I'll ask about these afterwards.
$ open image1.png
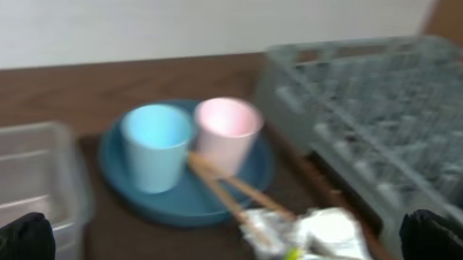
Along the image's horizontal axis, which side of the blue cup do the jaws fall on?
right
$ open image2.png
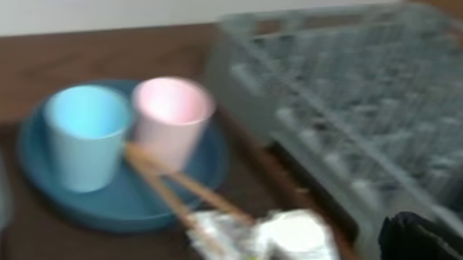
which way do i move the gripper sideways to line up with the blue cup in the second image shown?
left
